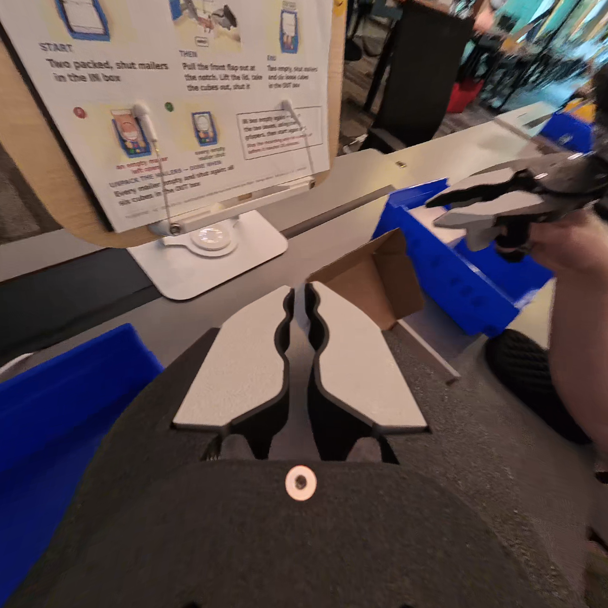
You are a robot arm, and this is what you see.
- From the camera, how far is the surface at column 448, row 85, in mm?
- about 1283 mm
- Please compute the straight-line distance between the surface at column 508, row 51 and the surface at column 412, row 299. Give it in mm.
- about 5438 mm
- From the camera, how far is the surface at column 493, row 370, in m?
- about 0.42 m
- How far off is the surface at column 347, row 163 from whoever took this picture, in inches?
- about 28 in
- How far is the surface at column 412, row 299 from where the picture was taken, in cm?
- about 33 cm
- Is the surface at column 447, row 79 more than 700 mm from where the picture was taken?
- yes
